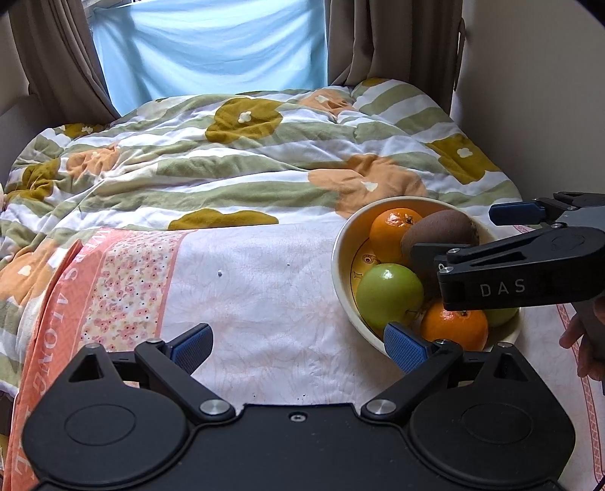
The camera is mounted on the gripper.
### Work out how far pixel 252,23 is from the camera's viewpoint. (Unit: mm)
938 millimeters

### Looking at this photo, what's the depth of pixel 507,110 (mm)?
711 millimeters

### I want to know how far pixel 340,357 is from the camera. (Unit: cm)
22.3 centimeters

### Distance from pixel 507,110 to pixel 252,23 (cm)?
114.4 centimeters

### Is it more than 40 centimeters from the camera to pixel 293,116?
yes

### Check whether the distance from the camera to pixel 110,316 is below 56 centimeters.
yes

